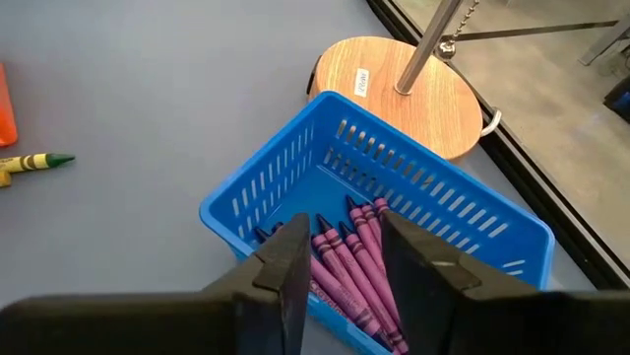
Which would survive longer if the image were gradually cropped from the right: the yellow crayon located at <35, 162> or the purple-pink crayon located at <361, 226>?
the yellow crayon

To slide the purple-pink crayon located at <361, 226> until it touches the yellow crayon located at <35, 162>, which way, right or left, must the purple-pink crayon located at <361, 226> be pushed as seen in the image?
left

